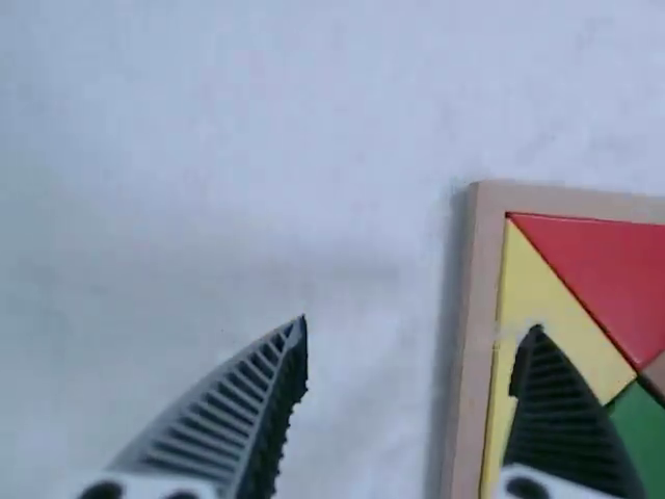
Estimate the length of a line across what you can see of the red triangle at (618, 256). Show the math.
True size ≈ 3.5 cm
Edges: (574, 293), (656, 225)
Size in the image = sqrt((656 - 574)^2 + (293 - 225)^2) = 107 px
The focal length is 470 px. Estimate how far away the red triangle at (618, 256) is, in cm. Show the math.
Distance = focal length * true size / size in the image = 470 * 3.5 / 107 = 15.4 cm
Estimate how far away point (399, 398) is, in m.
0.151
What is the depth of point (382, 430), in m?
0.151
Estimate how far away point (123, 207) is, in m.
0.143
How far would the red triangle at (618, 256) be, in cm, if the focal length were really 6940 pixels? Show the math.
Distance = focal length * true size / size in the image = 6940 * 3.5 / 107 = 227.0 cm
